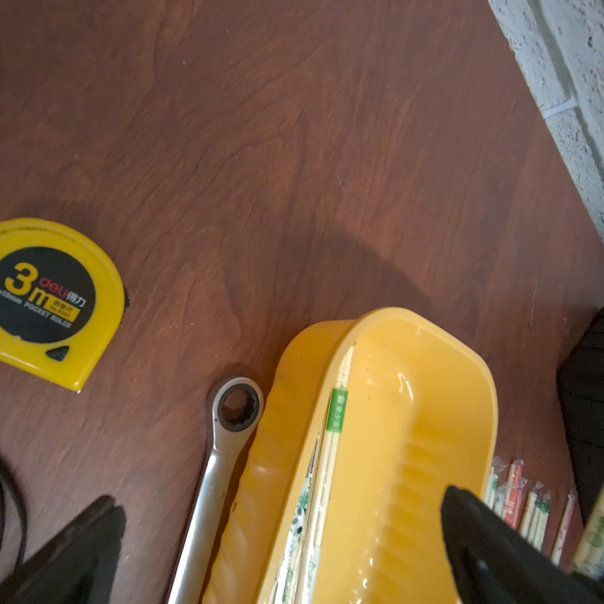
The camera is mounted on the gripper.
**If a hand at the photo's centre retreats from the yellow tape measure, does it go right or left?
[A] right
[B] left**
A

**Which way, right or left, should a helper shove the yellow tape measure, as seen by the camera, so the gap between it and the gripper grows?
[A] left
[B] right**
A

